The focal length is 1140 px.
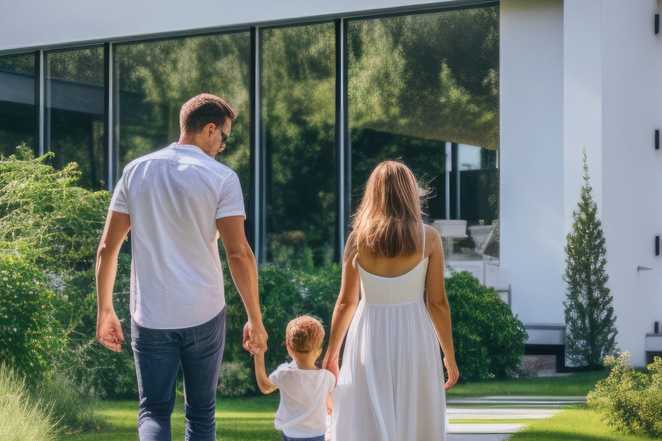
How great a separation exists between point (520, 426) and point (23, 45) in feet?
36.5

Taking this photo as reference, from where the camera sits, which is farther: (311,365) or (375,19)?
(375,19)

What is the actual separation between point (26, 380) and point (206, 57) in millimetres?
8289

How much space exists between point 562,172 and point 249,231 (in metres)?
4.22

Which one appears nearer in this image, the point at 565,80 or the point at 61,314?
the point at 61,314

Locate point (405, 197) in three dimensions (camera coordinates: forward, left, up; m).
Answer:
(4.53, -0.29, 0.09)

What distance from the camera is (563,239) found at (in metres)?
13.3

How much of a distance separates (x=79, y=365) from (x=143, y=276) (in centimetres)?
585

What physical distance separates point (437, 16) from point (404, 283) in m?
10.2

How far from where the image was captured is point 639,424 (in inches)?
302

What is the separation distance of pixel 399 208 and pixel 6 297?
4377 millimetres

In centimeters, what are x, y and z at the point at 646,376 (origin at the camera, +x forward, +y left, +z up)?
(800, -216, -107)

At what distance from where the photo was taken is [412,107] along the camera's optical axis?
14.3 m

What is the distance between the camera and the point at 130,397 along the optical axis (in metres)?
11.1

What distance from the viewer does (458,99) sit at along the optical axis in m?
14.0

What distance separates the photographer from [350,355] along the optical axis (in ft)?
14.8

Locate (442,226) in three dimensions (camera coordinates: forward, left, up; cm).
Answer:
(1391, -134, -7)

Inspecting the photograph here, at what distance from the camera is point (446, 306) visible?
446 cm

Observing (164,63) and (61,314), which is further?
(164,63)

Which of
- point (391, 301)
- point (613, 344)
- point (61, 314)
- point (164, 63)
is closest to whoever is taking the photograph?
point (391, 301)

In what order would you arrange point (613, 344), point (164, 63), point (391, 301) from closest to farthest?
point (391, 301) → point (613, 344) → point (164, 63)

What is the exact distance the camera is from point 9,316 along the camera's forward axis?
26.2 feet

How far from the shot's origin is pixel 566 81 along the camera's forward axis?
13.1 metres
